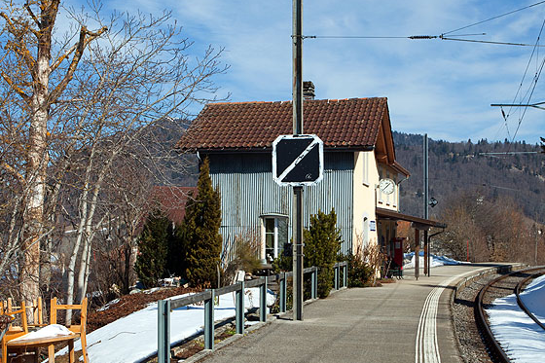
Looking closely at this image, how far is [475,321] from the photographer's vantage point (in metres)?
15.3

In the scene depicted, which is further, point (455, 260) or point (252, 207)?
point (455, 260)

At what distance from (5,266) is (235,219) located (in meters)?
17.6

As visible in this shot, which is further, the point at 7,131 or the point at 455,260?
the point at 455,260

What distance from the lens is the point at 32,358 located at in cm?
1120

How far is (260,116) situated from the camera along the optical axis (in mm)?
28579

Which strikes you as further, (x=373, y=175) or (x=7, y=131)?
(x=373, y=175)

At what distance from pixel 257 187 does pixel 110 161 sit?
507 inches

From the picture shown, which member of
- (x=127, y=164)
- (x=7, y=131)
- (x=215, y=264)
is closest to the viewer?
(x=7, y=131)

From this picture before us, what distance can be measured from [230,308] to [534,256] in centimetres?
5457

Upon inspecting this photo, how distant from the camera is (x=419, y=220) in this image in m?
32.6

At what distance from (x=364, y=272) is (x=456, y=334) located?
1091 cm

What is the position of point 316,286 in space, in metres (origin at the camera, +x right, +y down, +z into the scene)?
(1.11, 2.61, 17.39)

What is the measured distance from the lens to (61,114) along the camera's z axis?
14682mm

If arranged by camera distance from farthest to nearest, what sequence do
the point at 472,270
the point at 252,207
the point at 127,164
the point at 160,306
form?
the point at 472,270 > the point at 252,207 > the point at 127,164 > the point at 160,306

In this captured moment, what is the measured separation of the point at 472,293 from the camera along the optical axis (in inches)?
913

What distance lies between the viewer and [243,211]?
2741cm

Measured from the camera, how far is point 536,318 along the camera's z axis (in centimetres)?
1622

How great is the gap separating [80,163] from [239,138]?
1311cm

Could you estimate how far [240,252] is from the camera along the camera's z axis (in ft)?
74.7

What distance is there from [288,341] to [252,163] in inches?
672

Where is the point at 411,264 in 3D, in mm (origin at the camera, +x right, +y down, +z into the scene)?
(7966, 4749, 39904)

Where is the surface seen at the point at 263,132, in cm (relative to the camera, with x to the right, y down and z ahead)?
(-36, -190, 2732)
